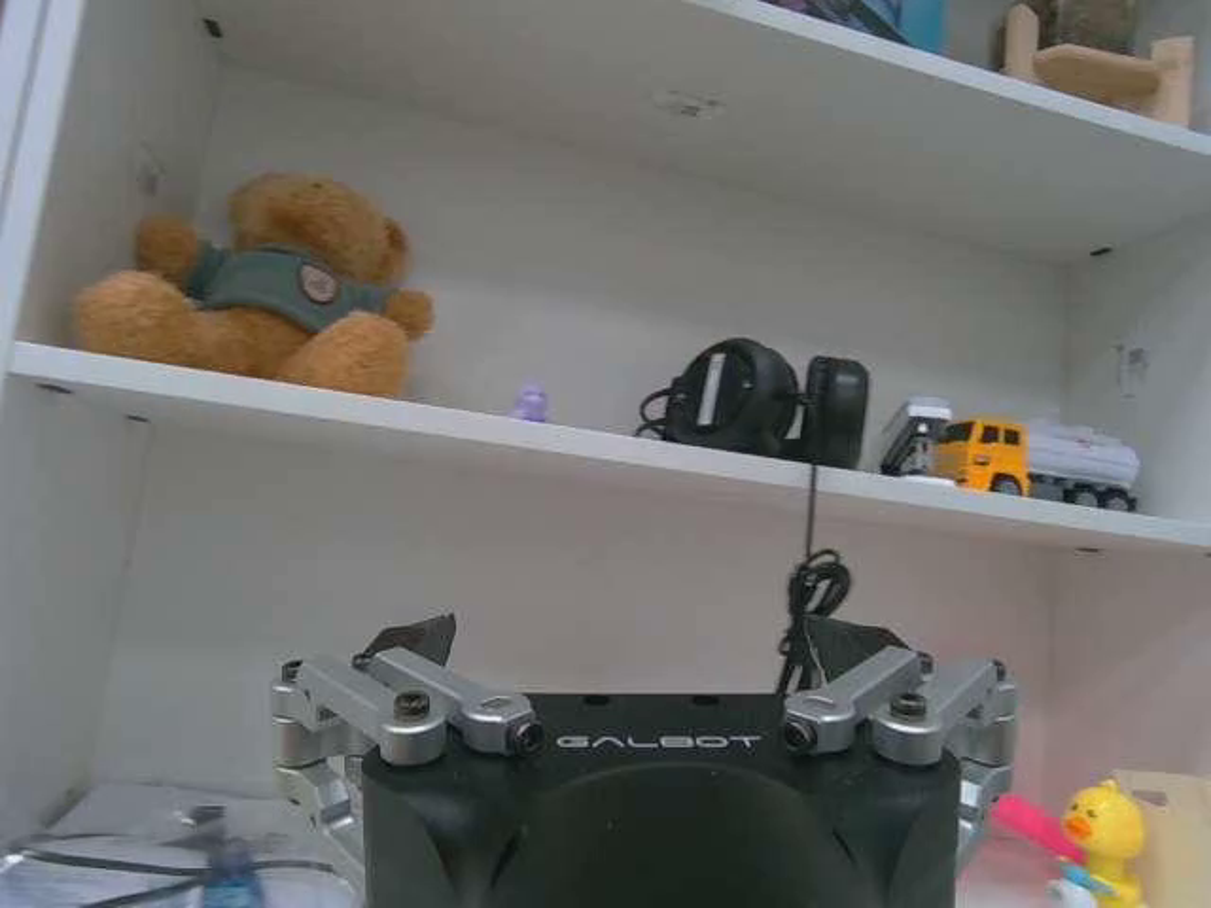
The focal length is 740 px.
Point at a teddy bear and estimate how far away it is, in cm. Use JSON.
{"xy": [296, 303], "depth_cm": 56.0}
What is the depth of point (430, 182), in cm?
72.2
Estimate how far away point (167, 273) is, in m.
0.566
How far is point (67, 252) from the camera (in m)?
0.461
